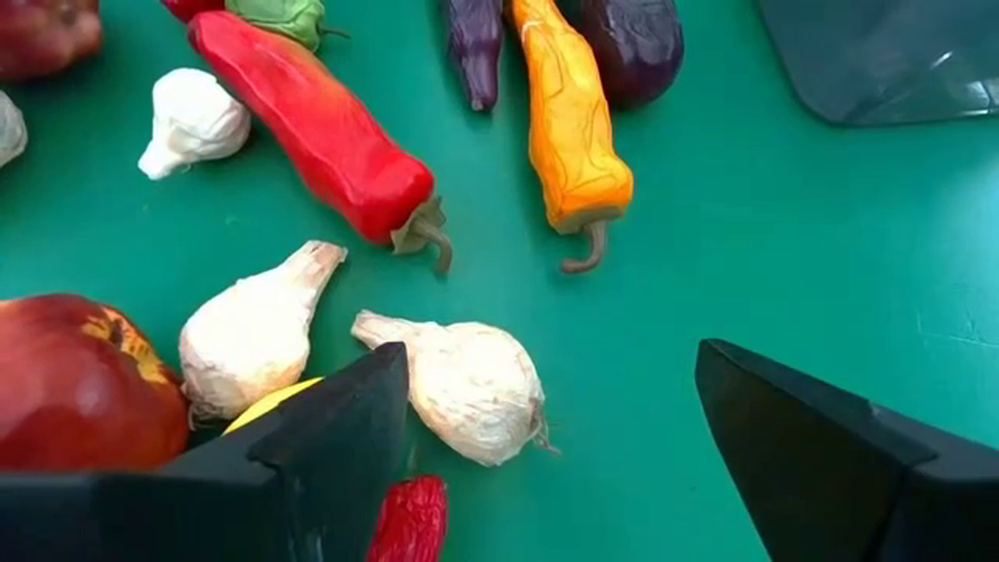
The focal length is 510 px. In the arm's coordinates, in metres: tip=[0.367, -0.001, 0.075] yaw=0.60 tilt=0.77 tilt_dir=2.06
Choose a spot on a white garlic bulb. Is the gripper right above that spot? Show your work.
White garlic bulb: pixel (461, 383)
Spot straight below the gripper: (517, 406)
Offset right in the image: about -0.017 m
Offset up in the image: about 0.007 m
Image right, in the arm's axes = (cos(yaw), sin(yaw)) = (cos(0.60), sin(0.60)) = (0.825, 0.565)
Image up, in the arm's axes = (-sin(yaw), cos(yaw)) = (-0.565, 0.825)
Move = offset right * image right + offset up * image up = -0.017 * (0.825, 0.565) + 0.007 * (-0.565, 0.825) = (-0.018, -0.004) m
Target = tip + move = (0.367, -0.001) + (-0.018, -0.004) = (0.349, -0.005) m
Length of the move = sqrt((-0.018)^2 + (-0.004)^2) = 0.018 m
Lined up (within 0.02 m)? 0.018 < 0.02, so yes
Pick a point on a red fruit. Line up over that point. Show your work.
Red fruit: pixel (78, 392)
Spot straight below the gripper: (517, 406)
Offset right in the image: about -0.105 m
Offset up in the image: about -0.003 m
Image right, in the arm's axes = (cos(yaw), sin(yaw)) = (cos(0.60), sin(0.60)) = (0.825, 0.565)
Image up, in the arm's axes = (-sin(yaw), cos(yaw)) = (-0.565, 0.825)
Move = offset right * image right + offset up * image up = -0.105 * (0.825, 0.565) + (-0.003) * (-0.565, 0.825) = (-0.085, -0.062) m
Target = tip + move = (0.367, -0.001) + (-0.085, -0.062) = (0.282, -0.063) m
Length of the move = sqrt((-0.085)^2 + (-0.062)^2) = 0.105 m
Lined up before moving (within 0.02 m)? 0.105 >= 0.02, so no
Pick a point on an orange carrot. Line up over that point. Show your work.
Orange carrot: pixel (570, 131)
Spot straight below the gripper: (517, 406)
Offset right in the image: about 0.024 m
Offset up in the image: about 0.107 m
Image right, in the arm's axes = (cos(yaw), sin(yaw)) = (cos(0.60), sin(0.60)) = (0.825, 0.565)
Image up, in the arm's axes = (-sin(yaw), cos(yaw)) = (-0.565, 0.825)
Move = offset right * image right + offset up * image up = 0.024 * (0.825, 0.565) + 0.107 * (-0.565, 0.825) = (-0.041, 0.102) m
Target = tip + move = (0.367, -0.001) + (-0.041, 0.102) = (0.326, 0.101) m
Length of the move = sqrt((-0.041)^2 + 0.102^2) = 0.110 m
Lined up before moving (within 0.02 m)? 0.110 >= 0.02, so no
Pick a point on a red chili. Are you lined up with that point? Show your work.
Red chili: pixel (314, 125)
Spot straight below the gripper: (517, 406)
Offset right in the image: about -0.074 m
Offset up in the image: about 0.101 m
Image right, in the arm's axes = (cos(yaw), sin(yaw)) = (cos(0.60), sin(0.60)) = (0.825, 0.565)
Image up, in the arm's axes = (-sin(yaw), cos(yaw)) = (-0.565, 0.825)
Move = offset right * image right + offset up * image up = -0.074 * (0.825, 0.565) + 0.101 * (-0.565, 0.825) = (-0.118, 0.042) m
Target = tip + move = (0.367, -0.001) + (-0.118, 0.042) = (0.249, 0.041) m
Length of the move = sqrt((-0.118)^2 + 0.042^2) = 0.125 m
Lined up (within 0.02 m)? 0.125 >= 0.02, so no
